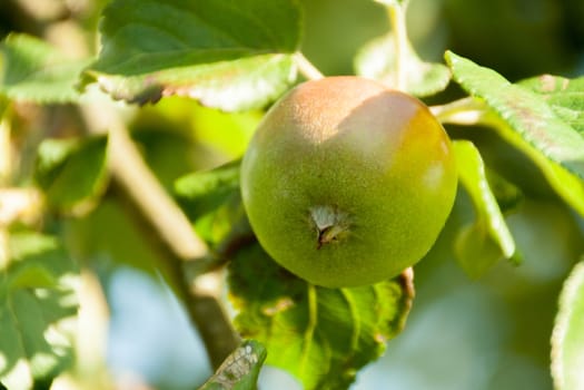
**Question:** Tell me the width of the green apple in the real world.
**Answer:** 53 millimeters

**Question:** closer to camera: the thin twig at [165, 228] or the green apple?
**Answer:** The green apple

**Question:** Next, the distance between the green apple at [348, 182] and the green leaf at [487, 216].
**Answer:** 53 millimeters

